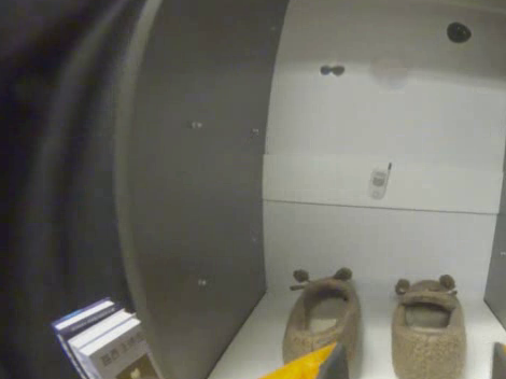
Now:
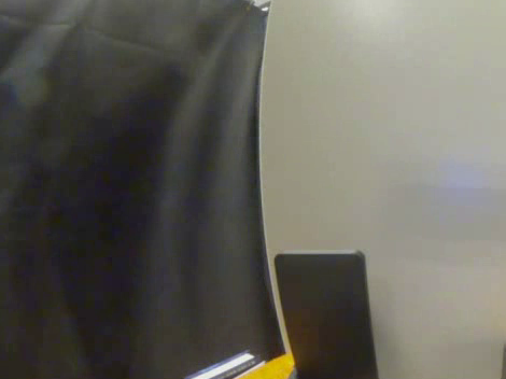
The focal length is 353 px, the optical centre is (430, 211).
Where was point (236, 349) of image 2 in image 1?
[99, 296]
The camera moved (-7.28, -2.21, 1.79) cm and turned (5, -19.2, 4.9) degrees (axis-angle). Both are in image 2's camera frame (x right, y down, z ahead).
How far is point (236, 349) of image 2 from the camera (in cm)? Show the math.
In image 1: (99, 296)
Lens distortion: too large to triangulate
Depth by eye ≈ 69.0 cm
